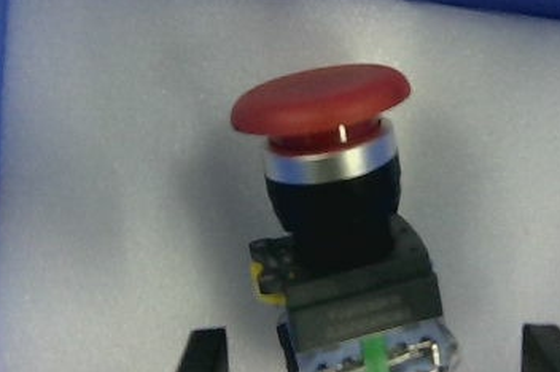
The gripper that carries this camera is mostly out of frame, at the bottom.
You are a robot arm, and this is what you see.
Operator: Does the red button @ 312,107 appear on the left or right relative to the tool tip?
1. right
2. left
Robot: 2. left
